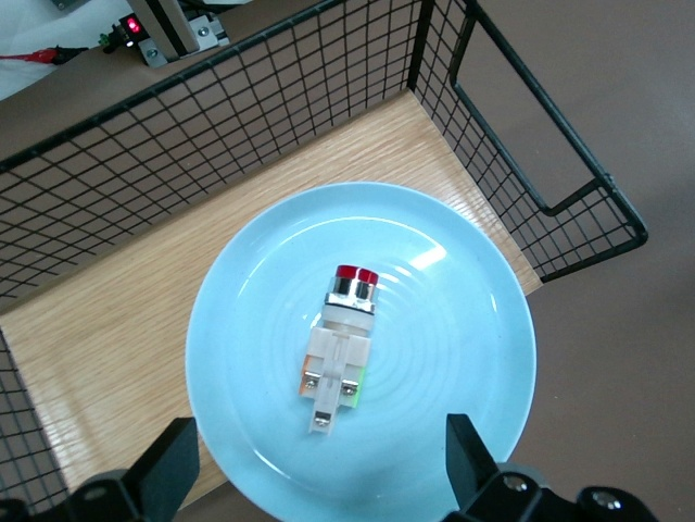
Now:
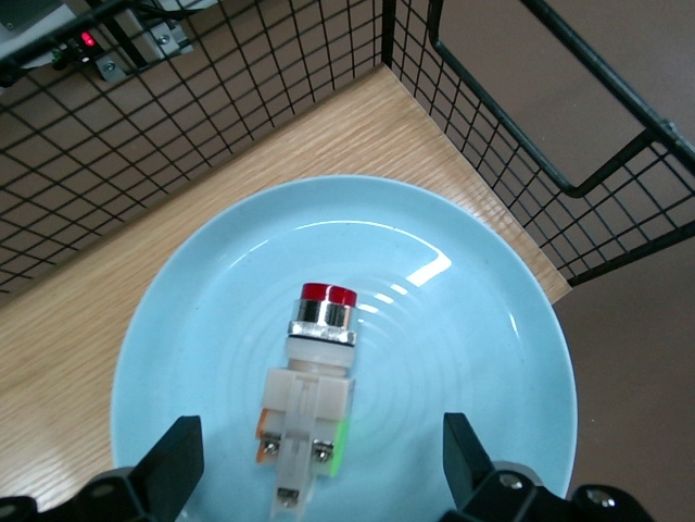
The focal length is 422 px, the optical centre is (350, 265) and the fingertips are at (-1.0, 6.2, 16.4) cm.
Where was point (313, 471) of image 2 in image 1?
[341, 402]
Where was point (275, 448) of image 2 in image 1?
[314, 384]
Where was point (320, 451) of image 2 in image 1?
[347, 388]
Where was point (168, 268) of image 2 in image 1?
[232, 243]
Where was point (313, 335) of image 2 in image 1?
[345, 304]
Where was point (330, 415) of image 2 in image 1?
[356, 363]
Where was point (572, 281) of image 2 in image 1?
[544, 278]
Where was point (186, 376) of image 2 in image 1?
[238, 330]
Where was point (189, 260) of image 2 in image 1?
[247, 239]
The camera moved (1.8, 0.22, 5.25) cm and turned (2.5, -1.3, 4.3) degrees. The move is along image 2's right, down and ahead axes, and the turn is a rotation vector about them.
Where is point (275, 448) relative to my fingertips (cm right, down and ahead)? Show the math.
In image 1: (314, 384)
Lens distortion: small
With the camera's turn undone = (314, 384) rotated by (-2.5, 1.3, -4.3) degrees = (333, 406)
Parallax in x = 333 − 275 = 58 px
Pixels from centre = 333 − 350 = -17 px
Depth = (focal length × move right − pixels from centre × move ahead) ÷ parallax = (422 × 1.8 − (-17) × 5.25) ÷ 58 = (759.6 − (-89.25)) ÷ 58 = 848.85 ÷ 58 = 14.6 cm
Right of the camera = (x − centre x) × depth ÷ focal length = (275 − 350) × 14.6 ÷ 422 = -2.6 cm
Down from the camera = (y − centre y) × depth ÷ focal length = (448 − 265) × 14.6 ÷ 422 = 6.3 cm
From the fingertips = (right, down, depth) − fingertips = (-2.6, 6.3, 14.6) − (-1.0, 6.2, 16.4) = (-1.6, 0.1, -1.8) cm
Would closing now pinch that exact spot? yes
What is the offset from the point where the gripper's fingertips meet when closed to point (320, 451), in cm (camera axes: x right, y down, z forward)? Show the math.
In image 1: (347, 388)
Lens distortion: small
With the camera's turn undone = (347, 388) rotated by (-2.5, 1.3, -4.3) degrees = (367, 408)
Parallax in x = 367 − 320 = 47 px
Pixels from centre = 367 − 350 = 17 px
Depth = (focal length × move right − pixels from centre × move ahead) ÷ parallax = (422 × 1.8 − 17 × 5.25) ÷ 47 = (759.6 − 89.25) ÷ 47 = 670.35 ÷ 47 = 14.3 cm
Right of the camera = (x − centre x) × depth ÷ focal length = (320 − 350) × 14.3 ÷ 422 = -1.0 cm
Down from the camera = (y − centre y) × depth ÷ focal length = (451 − 265) × 14.3 ÷ 422 = 6.3 cm
From the fingertips = (right, down, depth) − fingertips = (-1.0, 6.3, 14.3) − (-1.0, 6.2, 16.4) = (0.0, 0.1, -2.1) cm
Would closing now pinch that exact spot? yes
